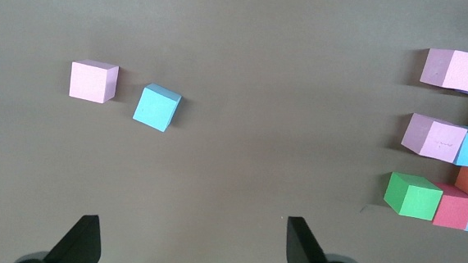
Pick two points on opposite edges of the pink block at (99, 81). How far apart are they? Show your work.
Real size ~ 7.7 cm
Edges: (70, 77), (116, 84)
Apparent size = sqrt((116 - 70)**2 + (84 - 77)**2) = 47 px
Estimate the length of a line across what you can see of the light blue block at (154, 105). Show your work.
Real size ~ 6.1 cm
Edges: (140, 99), (173, 114)
Apparent size = sqrt((173 - 140)**2 + (114 - 99)**2) = 36 px
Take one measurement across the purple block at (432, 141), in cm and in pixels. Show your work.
Real size ~ 6.4 cm
Edges: (428, 155), (439, 120)
Apparent size = sqrt((439 - 428)**2 + (155 - 120)**2) = 37 px
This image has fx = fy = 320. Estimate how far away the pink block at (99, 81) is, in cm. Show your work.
Depth = focal length * real size / apparent size = 320 * 7.7 / 47 = 52.4 cm
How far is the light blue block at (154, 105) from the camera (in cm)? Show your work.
Depth = focal length * real size / apparent size = 320 * 6.1 / 36 = 54.2 cm
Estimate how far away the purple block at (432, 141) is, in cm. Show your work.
Depth = focal length * real size / apparent size = 320 * 6.4 / 37 = 55.4 cm
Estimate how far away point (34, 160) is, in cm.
64.2
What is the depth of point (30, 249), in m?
0.69
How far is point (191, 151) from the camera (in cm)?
62.2
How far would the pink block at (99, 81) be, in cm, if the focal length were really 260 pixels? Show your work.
Depth = focal length * real size / apparent size = 260 * 7.7 / 47 = 42.6 cm
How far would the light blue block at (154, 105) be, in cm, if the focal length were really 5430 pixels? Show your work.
Depth = focal length * real size / apparent size = 5430 * 6.1 / 36 = 920.1 cm
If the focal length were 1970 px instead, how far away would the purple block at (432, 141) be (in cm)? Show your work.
Depth = focal length * real size / apparent size = 1970 * 6.4 / 37 = 340.8 cm
